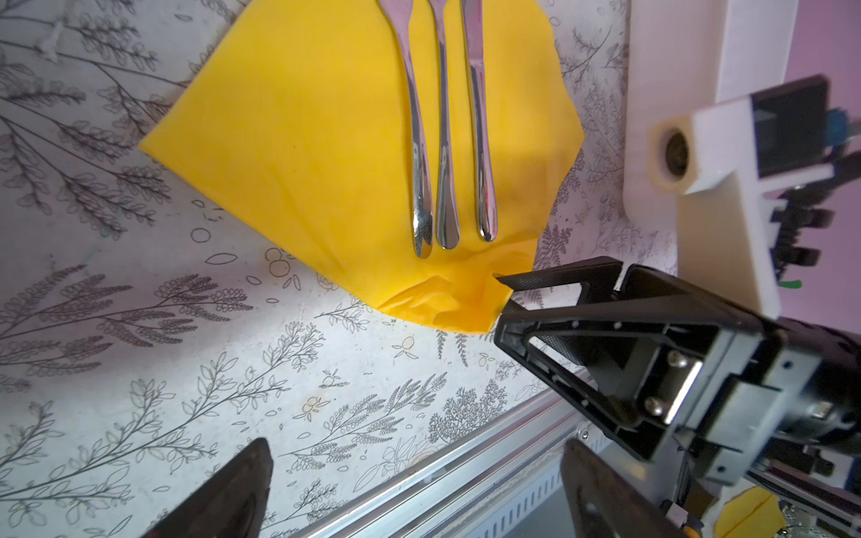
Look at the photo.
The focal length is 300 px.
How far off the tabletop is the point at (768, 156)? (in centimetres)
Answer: 11.8
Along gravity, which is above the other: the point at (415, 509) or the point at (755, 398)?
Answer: point at (755, 398)
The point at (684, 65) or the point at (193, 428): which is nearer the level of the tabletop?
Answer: point at (193, 428)
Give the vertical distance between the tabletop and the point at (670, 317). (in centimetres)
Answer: 11.2
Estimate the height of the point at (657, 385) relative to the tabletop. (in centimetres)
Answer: 11.0
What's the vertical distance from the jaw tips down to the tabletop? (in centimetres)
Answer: 8.5
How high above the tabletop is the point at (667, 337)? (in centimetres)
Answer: 11.2
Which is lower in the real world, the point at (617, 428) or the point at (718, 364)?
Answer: point at (617, 428)
